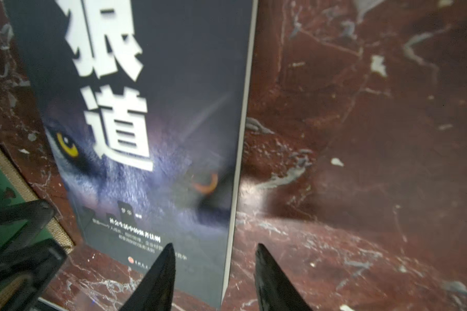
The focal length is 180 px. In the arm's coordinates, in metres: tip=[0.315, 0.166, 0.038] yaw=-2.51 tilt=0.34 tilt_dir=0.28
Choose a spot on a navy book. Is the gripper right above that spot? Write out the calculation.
Navy book: at (137, 69)
Going straight down, the gripper lands at: (220, 236)
Error right in the image ~ -0.042 m
Error up in the image ~ 0.087 m
Image right, in the arm's axes = (cos(yaw), sin(yaw)) = (cos(-2.51), sin(-2.51)) = (-0.807, -0.590)
Image up, in the arm's axes = (-sin(yaw), cos(yaw)) = (0.590, -0.807)
Move = error right * image right + error up * image up = -0.042 * (-0.807, -0.590) + 0.087 * (0.590, -0.807) = (0.085, -0.045) m
New position = tip + move = (0.315, 0.166) + (0.085, -0.045) = (0.400, 0.121) m
Length of the move = sqrt(0.085**2 + (-0.045)**2) = 0.096 m
Lined up (within 0.02 m)? 0.096 >= 0.02, so no
